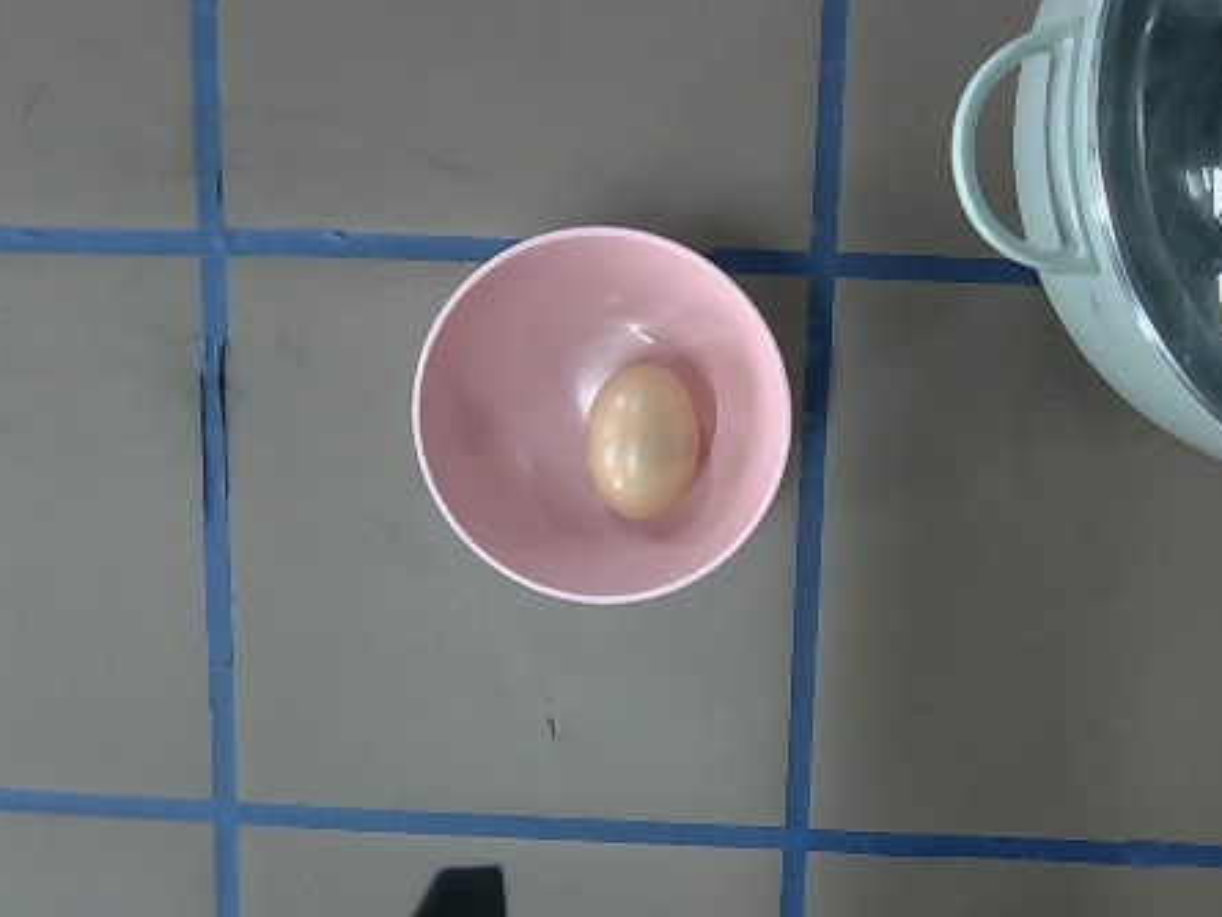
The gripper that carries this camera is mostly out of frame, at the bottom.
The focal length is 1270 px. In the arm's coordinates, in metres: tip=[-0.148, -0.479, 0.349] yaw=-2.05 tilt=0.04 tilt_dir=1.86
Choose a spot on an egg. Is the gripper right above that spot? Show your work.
Egg: pixel (643, 432)
Going straight down, the gripper lands at: (844, 467)
Gap right in the image ≈ -0.075 m
Gap up in the image ≈ 0.019 m
Image right, in the arm's axes = (cos(yaw), sin(yaw)) = (cos(-2.05), sin(-2.05)) = (-0.461, -0.887)
Image up, in the arm's axes = (-sin(yaw), cos(yaw)) = (0.887, -0.461)
Move = gap right × image right + gap up × image up = -0.075 × (-0.461, -0.887) + 0.019 × (0.887, -0.461) = (0.051, 0.058) m
Target = tip + move = (-0.148, -0.479) + (0.051, 0.058) = (-0.097, -0.421) m
Length of the move = √(0.051² + 0.058²) = 0.077 m
Lined up (within 0.02 m)? 0.077 ≥ 0.02, so no
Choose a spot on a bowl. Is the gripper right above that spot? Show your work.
Bowl: pixel (580, 303)
Going straight down, the gripper lands at: (844, 467)
Gap right in the image ≈ -0.099 m
Gap up in the image ≈ 0.066 m
Image right, in the arm's axes = (cos(yaw), sin(yaw)) = (cos(-2.05), sin(-2.05)) = (-0.461, -0.887)
Image up, in the arm's axes = (-sin(yaw), cos(yaw)) = (0.887, -0.461)
Move = gap right × image right + gap up × image up = -0.099 × (-0.461, -0.887) + 0.066 × (0.887, -0.461) = (0.104, 0.057) m
Target = tip + move = (-0.148, -0.479) + (0.104, 0.057) = (-0.044, -0.422) m
Length of the move = √(0.104² + 0.057²) = 0.119 m
Lined up (within 0.02 m)? 0.119 ≥ 0.02, so no
